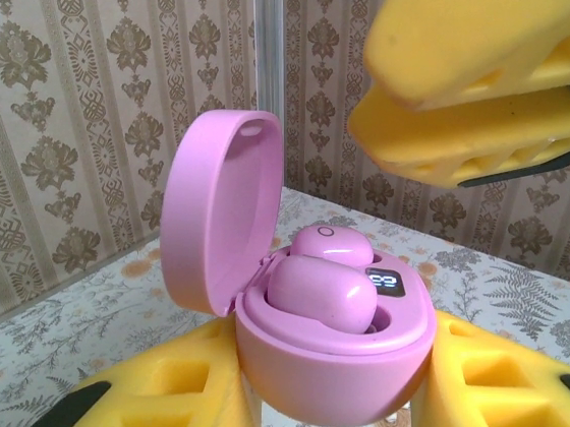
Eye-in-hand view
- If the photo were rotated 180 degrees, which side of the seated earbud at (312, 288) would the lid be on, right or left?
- Right.
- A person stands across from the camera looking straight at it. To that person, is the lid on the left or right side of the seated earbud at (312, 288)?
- Right.
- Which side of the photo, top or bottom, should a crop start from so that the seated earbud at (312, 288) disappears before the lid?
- Bottom.
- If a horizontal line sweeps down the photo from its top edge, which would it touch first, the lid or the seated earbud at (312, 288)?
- The lid.
